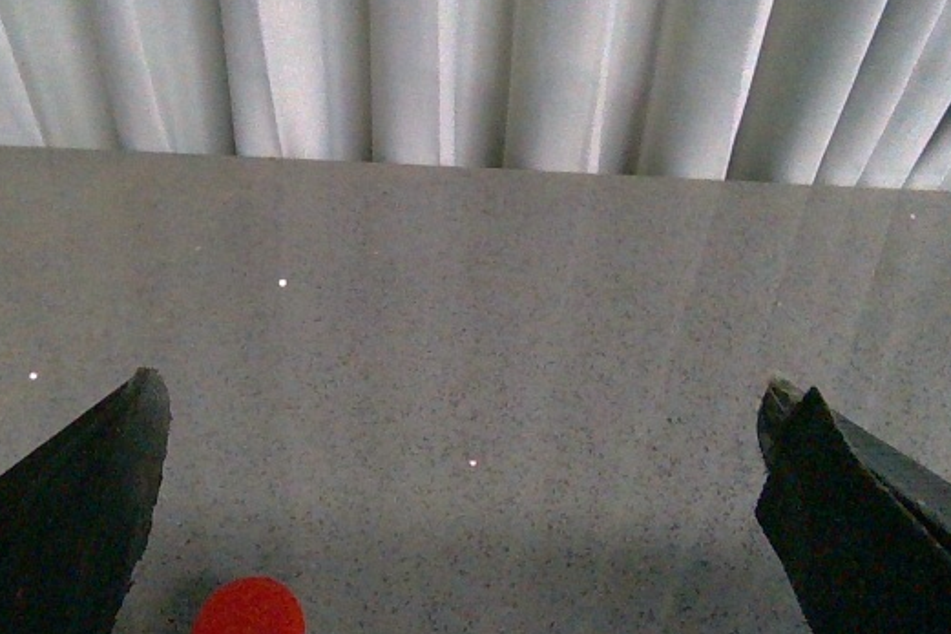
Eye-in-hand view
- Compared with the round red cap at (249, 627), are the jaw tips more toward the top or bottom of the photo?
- Top
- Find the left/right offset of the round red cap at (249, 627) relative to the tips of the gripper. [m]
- Left: 0.057 metres
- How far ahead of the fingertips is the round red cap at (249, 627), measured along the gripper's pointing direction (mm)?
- 71 millimetres
